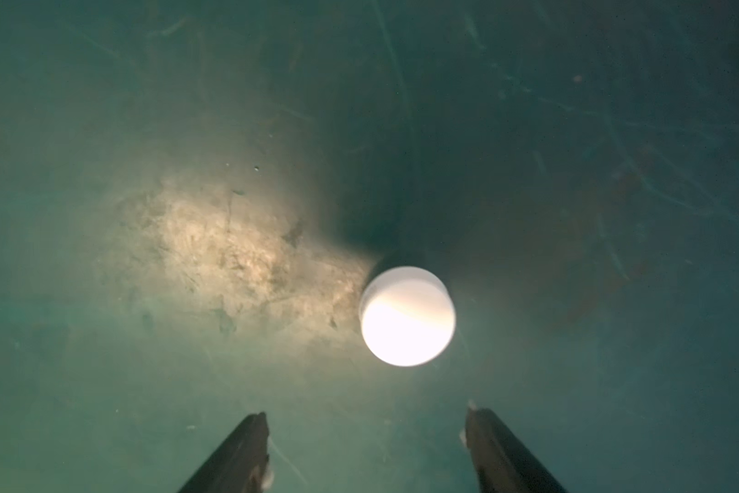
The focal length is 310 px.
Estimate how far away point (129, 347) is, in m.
0.14
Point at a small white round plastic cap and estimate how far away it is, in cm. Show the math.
Location: (406, 306)
Edges: (360, 324), (453, 308)
Size in the image = √((453 - 360)² + (324 - 308)²) = 94 px
Physical size ≈ 3.9 cm
Distance = focal length · physical size / size in the image = 310 · 3.9 / 94 = 12.9 cm
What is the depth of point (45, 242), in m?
0.12
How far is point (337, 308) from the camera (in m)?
0.14
